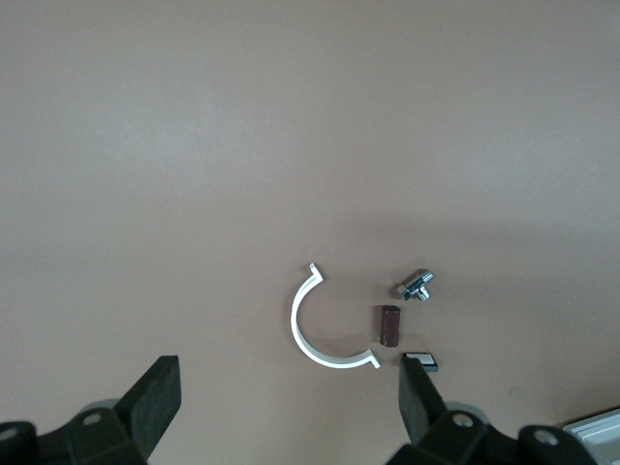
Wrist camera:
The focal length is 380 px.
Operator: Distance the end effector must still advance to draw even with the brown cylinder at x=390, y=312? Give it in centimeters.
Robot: Roughly 42.0 cm.
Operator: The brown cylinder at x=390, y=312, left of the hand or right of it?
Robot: Easy: right.
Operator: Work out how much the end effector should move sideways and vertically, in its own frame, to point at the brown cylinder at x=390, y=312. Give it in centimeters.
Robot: The gripper should go 13.2 cm to the right and 9.4 cm down.
